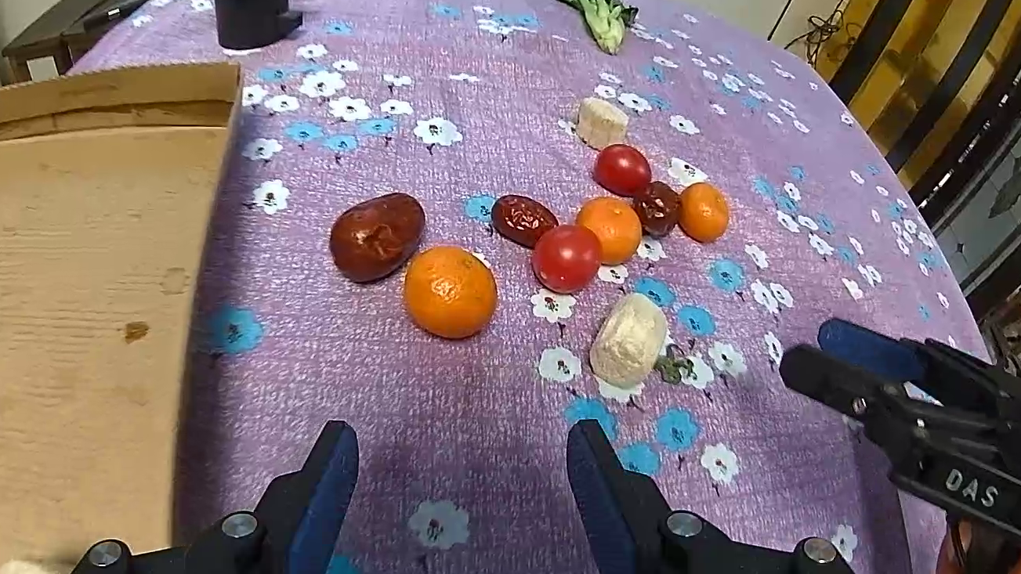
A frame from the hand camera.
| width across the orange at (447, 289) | 3 cm. |
